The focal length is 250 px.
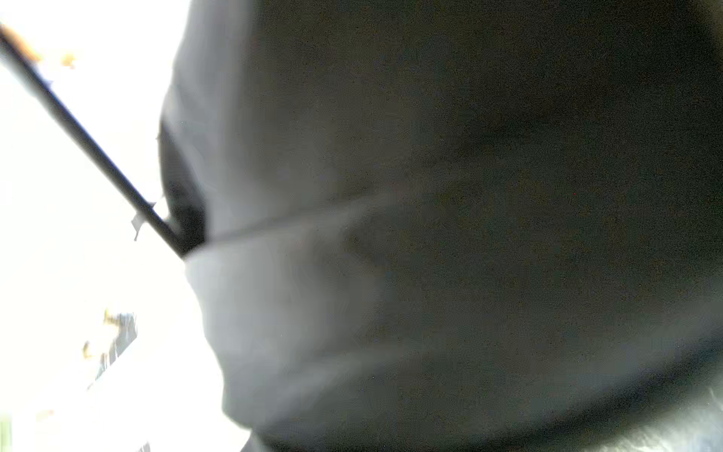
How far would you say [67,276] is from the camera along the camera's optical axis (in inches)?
17.43

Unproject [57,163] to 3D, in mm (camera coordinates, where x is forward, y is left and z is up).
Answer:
(339, 394, 82)

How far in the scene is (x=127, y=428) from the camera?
1.606 feet

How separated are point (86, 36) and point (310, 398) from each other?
446mm

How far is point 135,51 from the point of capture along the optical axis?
0.323 metres

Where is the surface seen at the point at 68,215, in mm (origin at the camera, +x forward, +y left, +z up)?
(386, 431, 20)

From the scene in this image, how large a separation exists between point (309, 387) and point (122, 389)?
0.678m

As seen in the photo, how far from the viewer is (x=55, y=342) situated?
51.6cm

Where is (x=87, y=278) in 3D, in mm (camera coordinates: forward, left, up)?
(469, 488, -85)

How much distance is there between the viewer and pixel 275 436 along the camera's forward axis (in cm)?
12.3

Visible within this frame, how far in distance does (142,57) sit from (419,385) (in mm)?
465

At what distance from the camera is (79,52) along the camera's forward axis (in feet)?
0.974

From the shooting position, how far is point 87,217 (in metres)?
0.404

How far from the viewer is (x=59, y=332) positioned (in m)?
0.505

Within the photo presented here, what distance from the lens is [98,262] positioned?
46.1 cm

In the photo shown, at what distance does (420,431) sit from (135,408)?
655mm
